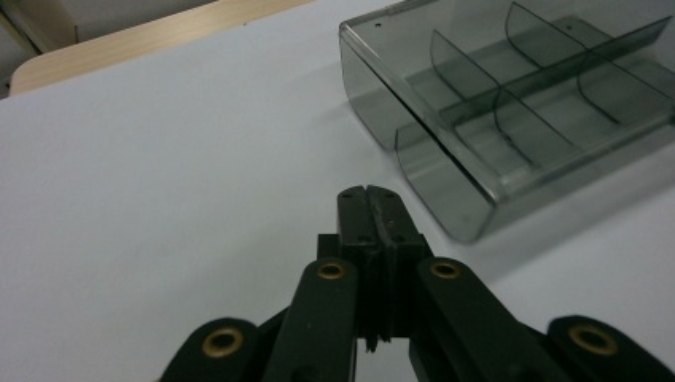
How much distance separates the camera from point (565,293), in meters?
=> 0.143 meters.
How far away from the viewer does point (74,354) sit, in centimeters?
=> 14.2 centimeters.
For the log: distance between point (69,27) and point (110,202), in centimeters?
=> 194.8 centimeters.
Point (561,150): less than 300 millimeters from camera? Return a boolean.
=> True
